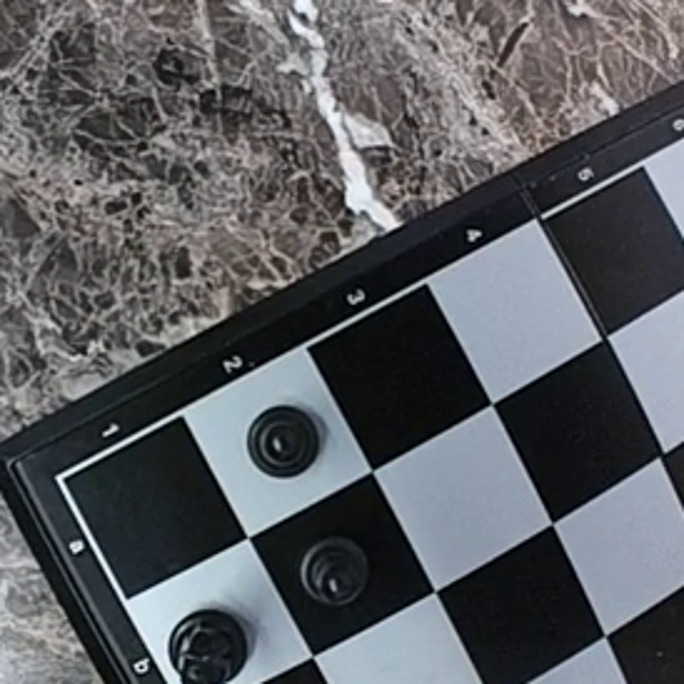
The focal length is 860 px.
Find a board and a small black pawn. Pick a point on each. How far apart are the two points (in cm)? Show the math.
Board: at (662, 642), depth ≈ 18.3 cm
Small black pawn: at (208, 647), depth ≈ 18.5 cm
Difference in the image plane ≈ 11.0 cm
Depth difference = 18.5 − 18.3 = 0.2 cm
Total distance = √(difference in the image plane² + depth difference²) = √(11.0² + 0.2²) = 11.0 cm
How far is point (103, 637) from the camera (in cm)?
19.1
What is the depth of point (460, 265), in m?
0.19
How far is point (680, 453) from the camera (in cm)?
18.6
